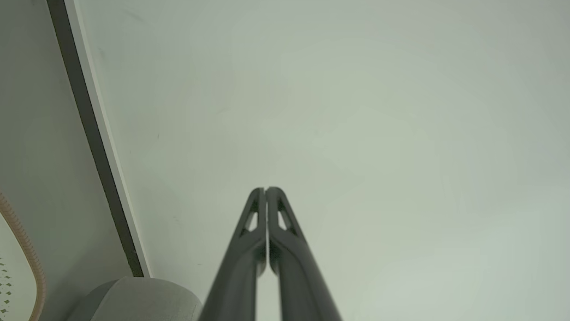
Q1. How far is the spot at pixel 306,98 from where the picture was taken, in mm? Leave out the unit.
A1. 660

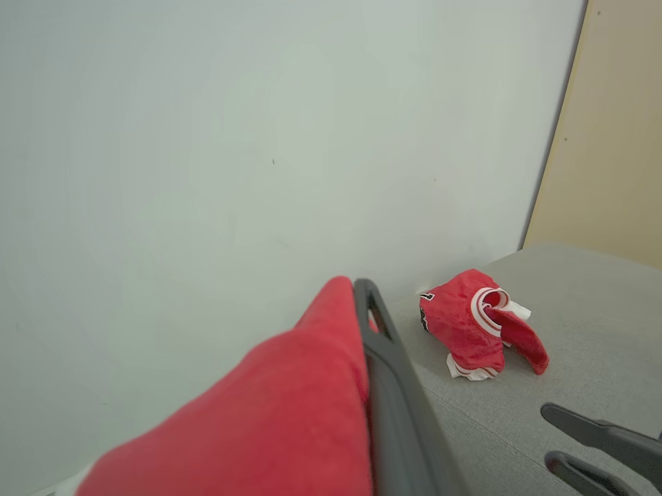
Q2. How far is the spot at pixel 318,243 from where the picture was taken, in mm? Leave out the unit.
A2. 791

